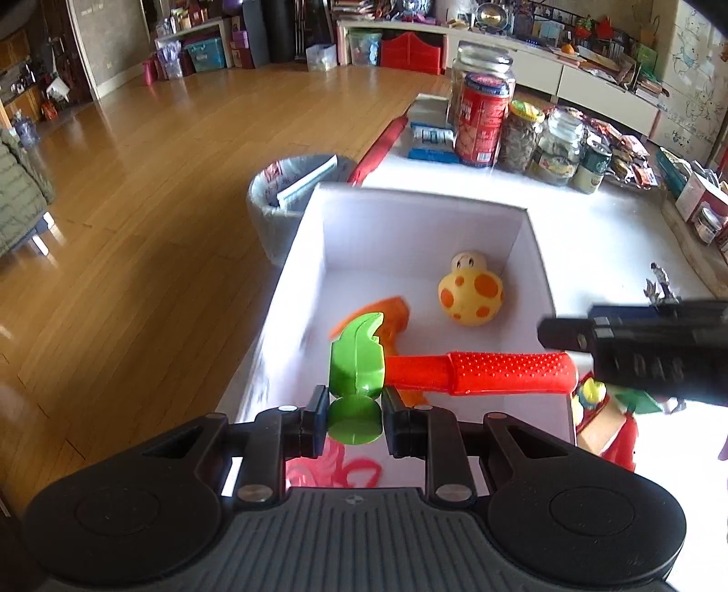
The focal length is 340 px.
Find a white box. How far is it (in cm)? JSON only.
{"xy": [422, 202], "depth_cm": 28.2}
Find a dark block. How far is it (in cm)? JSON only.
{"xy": [637, 350], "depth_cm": 7.9}
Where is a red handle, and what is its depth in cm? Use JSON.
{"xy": [482, 373], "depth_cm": 15.0}
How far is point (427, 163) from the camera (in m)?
0.51
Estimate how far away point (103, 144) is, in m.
1.44
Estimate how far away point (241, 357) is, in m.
0.65
